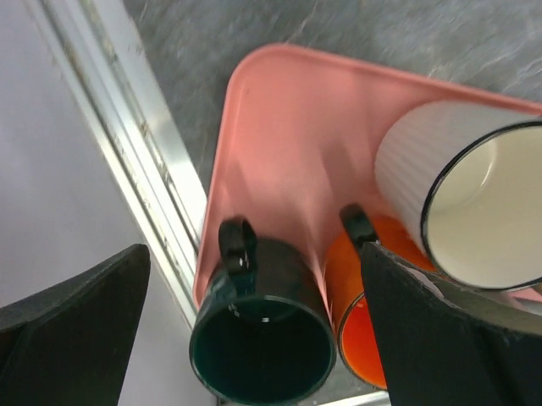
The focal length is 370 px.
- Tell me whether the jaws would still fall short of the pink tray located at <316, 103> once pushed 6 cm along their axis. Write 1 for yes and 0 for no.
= 1
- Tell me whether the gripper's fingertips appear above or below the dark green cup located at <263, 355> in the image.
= above
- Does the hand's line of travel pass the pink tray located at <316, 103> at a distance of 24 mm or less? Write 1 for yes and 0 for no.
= 0
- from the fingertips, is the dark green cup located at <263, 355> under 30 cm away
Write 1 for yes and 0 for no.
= 1
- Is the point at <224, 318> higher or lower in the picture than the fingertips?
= lower
